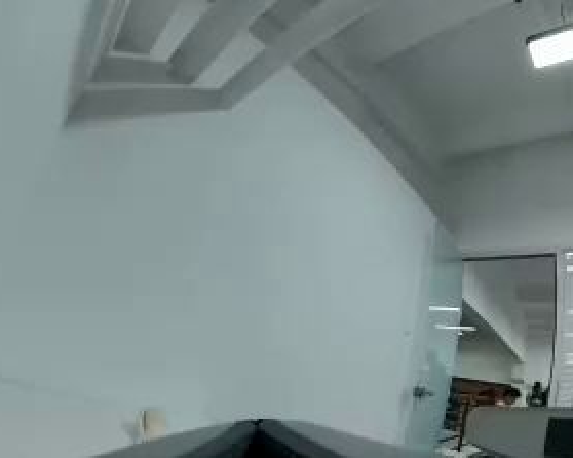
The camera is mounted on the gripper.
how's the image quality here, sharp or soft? a bit soft and grainy
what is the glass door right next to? The glass door is next to the open doorway, at the end of the big plain wall.
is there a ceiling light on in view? yes, at the upper right
The point at x=148, y=422 — depth, in meters? Answer in a sentence. From where the picture was taken, the point at x=148, y=422 is about 0.86m away.
What's the camera's distance to the spot at pixel x=516, y=111, in meters? Answer in a sentence. The spot at pixel x=516, y=111 lies at roughly 2.64m from the camera.
